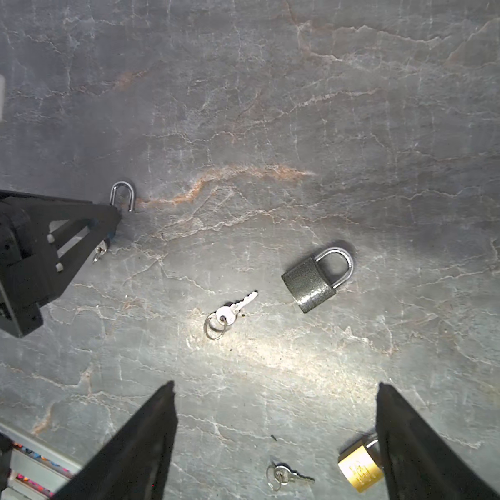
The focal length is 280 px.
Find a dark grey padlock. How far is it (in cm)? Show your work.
Position in the image: (305, 280)
Endpoints: (309, 257), (334, 294)
Apparent size = √((334 − 309)² + (294 − 257)²) = 45 px
Physical size ≈ 3.1 cm
Distance from the camera = focal length × physical size / apparent size = 280 × 3.1 / 45 = 19.3 cm
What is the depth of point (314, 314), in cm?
21.6
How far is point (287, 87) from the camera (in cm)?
21.5
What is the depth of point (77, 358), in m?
0.27
